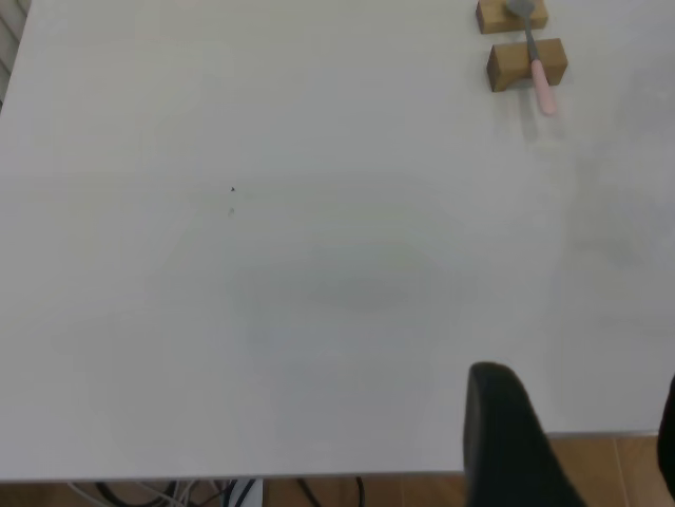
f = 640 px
Distance, the spot at x=564, y=176 to the spot at x=650, y=487?
a. 1.709 m b. 0.962 m
=> b
Distance, the spot at x=141, y=262 to the spot at x=26, y=204?
a. 0.191 m b. 0.116 m c. 0.313 m
=> b
Distance, the spot at x=39, y=118 to the spot at x=76, y=411?
a. 0.158 m b. 0.272 m
=> b
Could you figure out which of the spot at x=650, y=487 and the spot at x=76, y=411 is farther away?
a. the spot at x=650, y=487 b. the spot at x=76, y=411
=> a
Let me know the depth of the spot at x=141, y=262.
a. 0.253 m b. 0.515 m
=> b
depth from camera for the spot at x=26, y=204
a. 0.768 m b. 0.541 m
=> b
Camera distance of the spot at x=564, y=176?
a. 0.539 m b. 0.232 m c. 0.354 m
=> a
